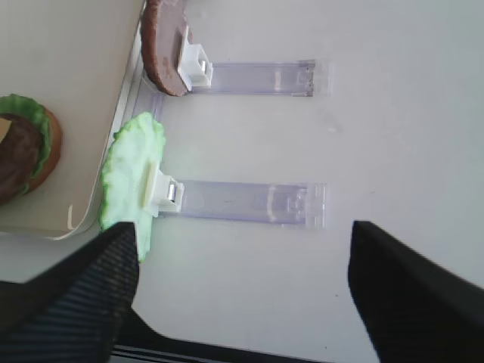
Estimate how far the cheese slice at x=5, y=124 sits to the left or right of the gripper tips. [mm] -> left: 214
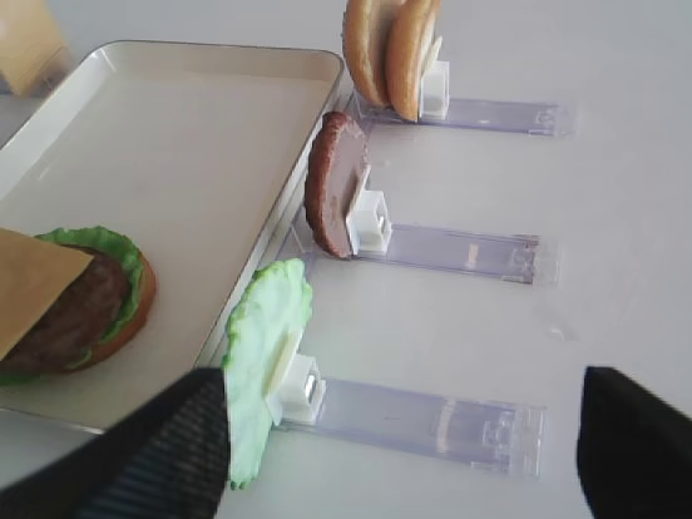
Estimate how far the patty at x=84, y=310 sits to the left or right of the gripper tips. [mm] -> left: 186
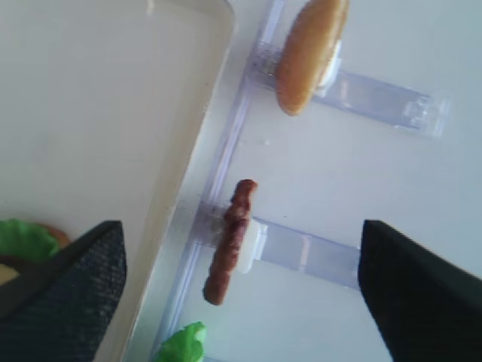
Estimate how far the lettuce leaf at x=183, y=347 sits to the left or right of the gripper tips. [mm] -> left: 44
